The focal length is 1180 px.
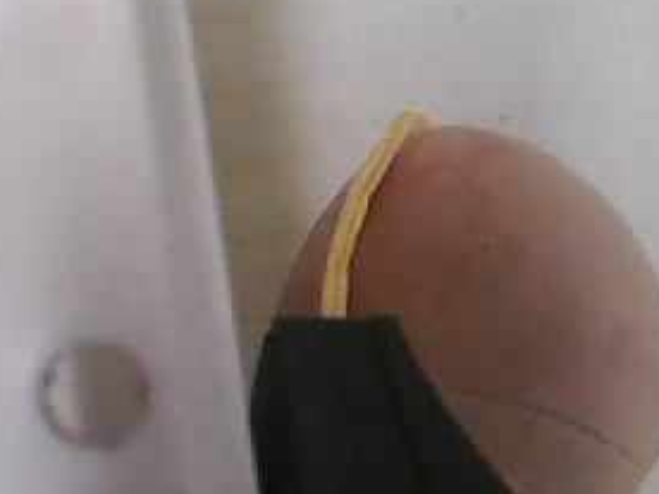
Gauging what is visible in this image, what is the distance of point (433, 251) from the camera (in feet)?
0.70

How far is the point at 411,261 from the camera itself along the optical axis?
214 mm

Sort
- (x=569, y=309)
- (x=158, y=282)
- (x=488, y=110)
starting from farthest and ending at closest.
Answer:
(x=488, y=110) → (x=569, y=309) → (x=158, y=282)

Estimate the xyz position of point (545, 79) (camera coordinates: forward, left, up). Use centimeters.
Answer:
(31.4, -5.5, 4.4)

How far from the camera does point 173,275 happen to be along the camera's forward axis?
75 mm

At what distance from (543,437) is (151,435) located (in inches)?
5.84

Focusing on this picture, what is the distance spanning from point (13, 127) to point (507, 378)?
149 millimetres

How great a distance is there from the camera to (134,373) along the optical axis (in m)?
0.07

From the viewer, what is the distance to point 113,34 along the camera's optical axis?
0.07 meters

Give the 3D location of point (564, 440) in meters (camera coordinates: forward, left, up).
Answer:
(0.217, -0.039, -0.032)

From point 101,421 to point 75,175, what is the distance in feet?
0.05

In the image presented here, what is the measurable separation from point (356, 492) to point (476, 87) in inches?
9.12

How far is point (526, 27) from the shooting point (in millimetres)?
312

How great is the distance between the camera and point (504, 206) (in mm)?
220

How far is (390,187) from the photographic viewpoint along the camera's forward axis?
229 mm

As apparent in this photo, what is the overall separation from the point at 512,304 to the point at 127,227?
144 millimetres

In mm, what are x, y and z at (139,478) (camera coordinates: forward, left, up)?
(76, 12, -15)

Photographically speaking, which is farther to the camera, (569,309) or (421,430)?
(569,309)

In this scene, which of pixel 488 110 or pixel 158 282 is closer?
pixel 158 282

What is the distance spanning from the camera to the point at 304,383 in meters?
0.10

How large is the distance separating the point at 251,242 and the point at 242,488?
21.2 cm

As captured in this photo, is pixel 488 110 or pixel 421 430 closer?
pixel 421 430

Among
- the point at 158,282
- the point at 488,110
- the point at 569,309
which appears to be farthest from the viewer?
the point at 488,110
